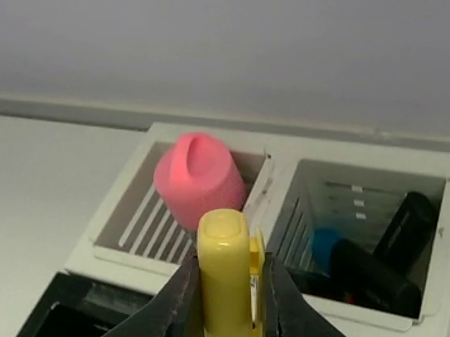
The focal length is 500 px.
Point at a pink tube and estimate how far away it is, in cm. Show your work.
Position in the image: (200, 179)
Edges: (163, 200), (232, 159)
Span in pixels = sqrt((232 - 163)^2 + (200 - 159)^2) = 80 px
Actual span: about 3.9 cm
Distance from the camera = focal length * actual span / span in pixels = 500 * 3.9 / 80 = 24.4 cm
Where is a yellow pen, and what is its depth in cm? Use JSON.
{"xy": [226, 331], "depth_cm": 13.4}
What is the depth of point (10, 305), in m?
0.42
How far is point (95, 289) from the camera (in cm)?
24.8
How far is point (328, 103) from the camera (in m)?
0.44
